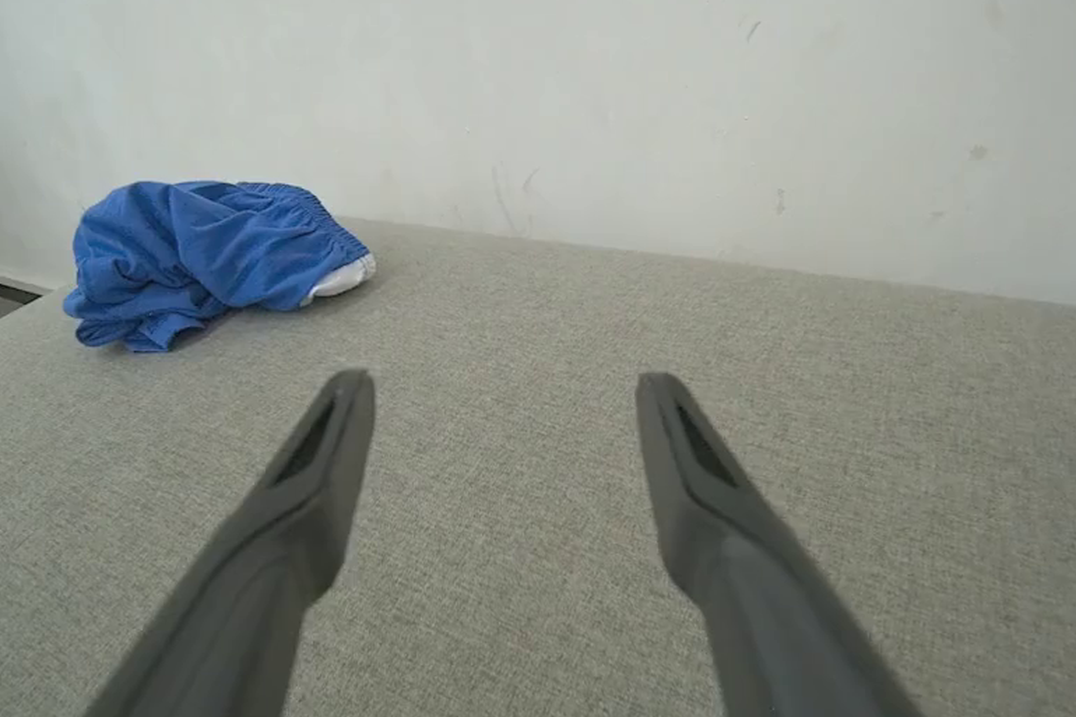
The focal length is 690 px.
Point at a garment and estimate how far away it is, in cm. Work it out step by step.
Pixel: (204, 248)
Opposite edges: (73, 291), (324, 210)
Span in pixels = sqrt((324 - 73)^2 + (291 - 210)^2) = 264 px
Actual span: about 14.9 cm
Distance = focal length * actual span / span in pixels = 690 * 14.9 / 264 = 38.9 cm
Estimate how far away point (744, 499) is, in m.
0.082
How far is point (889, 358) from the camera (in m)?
0.318
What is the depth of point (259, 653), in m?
0.067
